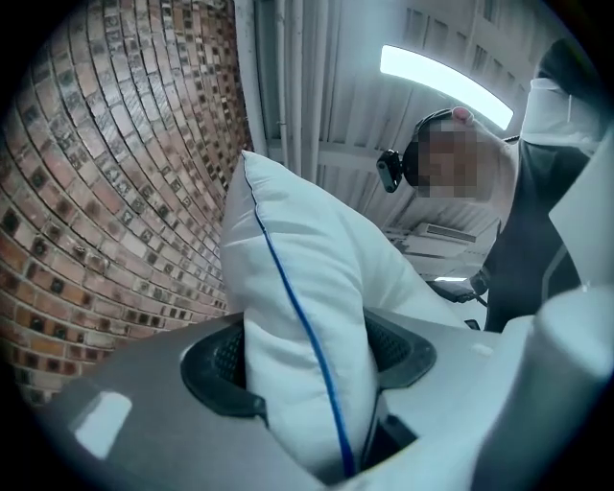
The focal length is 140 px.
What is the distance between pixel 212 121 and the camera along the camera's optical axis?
21.85 inches

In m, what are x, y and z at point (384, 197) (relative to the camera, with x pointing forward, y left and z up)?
(2.004, -1.157, 0.686)

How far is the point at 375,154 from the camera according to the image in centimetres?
131.3

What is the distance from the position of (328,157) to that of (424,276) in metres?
3.962

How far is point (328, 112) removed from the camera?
47.05 inches

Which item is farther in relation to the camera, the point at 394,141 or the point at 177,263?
the point at 394,141

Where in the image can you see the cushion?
(297,326)

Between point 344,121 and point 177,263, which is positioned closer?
point 177,263

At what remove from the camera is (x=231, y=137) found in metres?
0.759

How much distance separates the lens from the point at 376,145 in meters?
1.400

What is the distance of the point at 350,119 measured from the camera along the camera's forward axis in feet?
3.996

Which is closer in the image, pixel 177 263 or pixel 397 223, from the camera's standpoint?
pixel 177 263

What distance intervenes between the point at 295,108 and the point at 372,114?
846 mm

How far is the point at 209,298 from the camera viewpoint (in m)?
0.797

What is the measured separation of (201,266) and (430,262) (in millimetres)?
3970

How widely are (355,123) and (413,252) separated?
2519 millimetres

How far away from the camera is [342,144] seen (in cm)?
145.4

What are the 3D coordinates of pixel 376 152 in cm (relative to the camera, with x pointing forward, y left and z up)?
(135.7, -75.1, 97.9)
